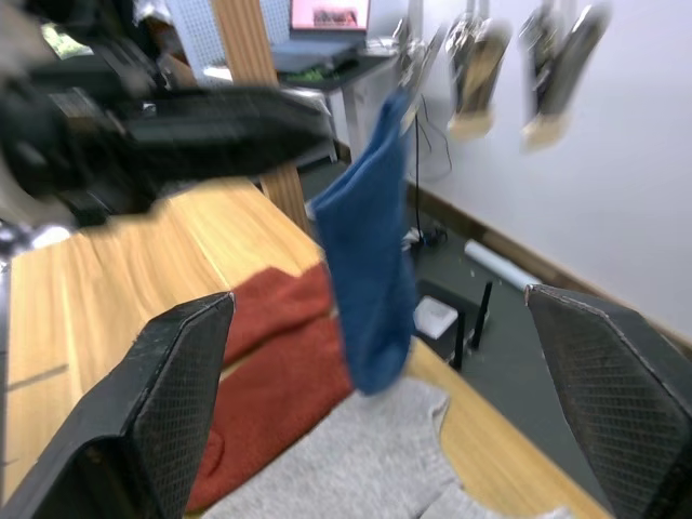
[request] For point <213, 224> and point <372, 159>, how much farther from the camera is the first? (Unit: cm) A rough figure will do.
[reply] 32 cm
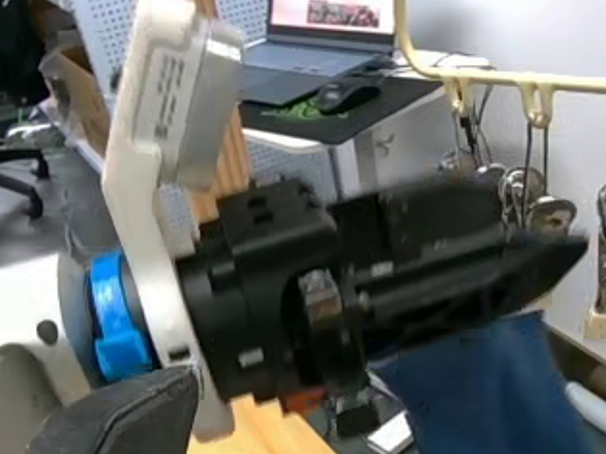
[request] For point <314, 133> and point <145, 24>, how much farther from the camera is the first? (Unit: cm) A rough figure will do.
[reply] 88 cm
